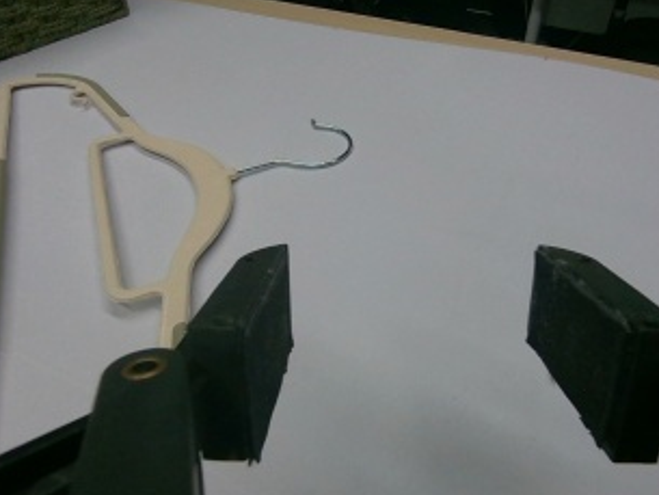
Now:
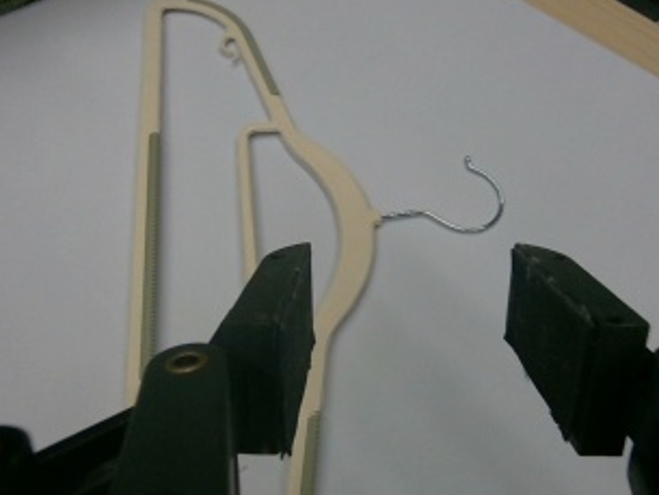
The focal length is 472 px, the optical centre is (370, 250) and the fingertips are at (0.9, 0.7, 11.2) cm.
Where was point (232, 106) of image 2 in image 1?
[83, 134]
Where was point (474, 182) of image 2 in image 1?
[323, 135]
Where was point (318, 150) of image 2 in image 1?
[170, 143]
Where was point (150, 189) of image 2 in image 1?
out of view
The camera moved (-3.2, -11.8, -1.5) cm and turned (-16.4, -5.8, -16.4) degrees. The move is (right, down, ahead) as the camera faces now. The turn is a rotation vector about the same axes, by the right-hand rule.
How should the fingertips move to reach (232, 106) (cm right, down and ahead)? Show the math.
Match in image 1: (83, 134)
Lens distortion: small
With the camera's turn undone = (83, 134) rotated by (16.4, 5.8, 16.4) degrees = (176, -93)
Shift in y = -93 - 106 = -199 px
Pixels from centre = -93 - 250 = -343 px
Depth = (focal length · move down - pixels from centre · move ahead) / shift = (472 · (-11.8) - (-343) · (-1.5)) / (-199) = (-5569.6 - 514.5) / (-199) = -6084.1 / (-199) = 30.6 cm
Right of the camera = (x - centre x) · depth / focal length = (232 - 370) · 30.6 / 472 = -8.9 cm
Down from the camera = (y - centre y) · depth / focal length = (106 - 250) · 30.6 / 472 = -9.3 cm
Offset = (right, down, depth) - fingertips = (-8.9, -9.3, 30.6) - (0.9, 0.7, 11.2) = (-9.8, -10.0, 19.4) cm
Would the fingertips close on that exact spot? no
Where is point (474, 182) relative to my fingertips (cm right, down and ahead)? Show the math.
Match in image 1: (323, 135)
Lens distortion: small
With the camera's turn undone = (323, 135) rotated by (16.4, 5.8, 16.4) degrees = (427, -24)
Shift in y = -24 - 182 = -206 px
Pixels from centre = -24 - 250 = -274 px
Depth = (focal length · move down - pixels from centre · move ahead) / shift = (472 · (-11.8) - (-274) · (-1.5)) / (-206) = (-5569.6 - 411) / (-206) = -5980.6 / (-206) = 29.0 cm
Right of the camera = (x - centre x) · depth / focal length = (474 - 370) · 29.0 / 472 = 6.4 cm
Down from the camera = (y - centre y) · depth / focal length = (182 - 250) · 29.0 / 472 = -4.2 cm
Offset = (right, down, depth) - fingertips = (6.4, -4.2, 29.0) - (0.9, 0.7, 11.2) = (5.5, -4.9, 17.8) cm
Would the fingertips close on that exact spot? no
